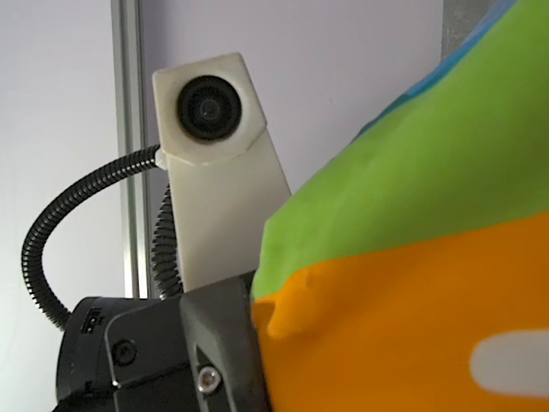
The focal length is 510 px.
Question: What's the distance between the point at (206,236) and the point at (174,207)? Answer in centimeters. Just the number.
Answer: 1.3

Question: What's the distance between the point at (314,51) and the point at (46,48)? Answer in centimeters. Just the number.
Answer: 33.0

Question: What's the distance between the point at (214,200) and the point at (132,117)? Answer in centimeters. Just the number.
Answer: 51.8

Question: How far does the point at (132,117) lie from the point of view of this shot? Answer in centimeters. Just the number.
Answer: 64.0

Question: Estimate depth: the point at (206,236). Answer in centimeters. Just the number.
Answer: 15.8

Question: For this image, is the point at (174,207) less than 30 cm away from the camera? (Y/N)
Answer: Y

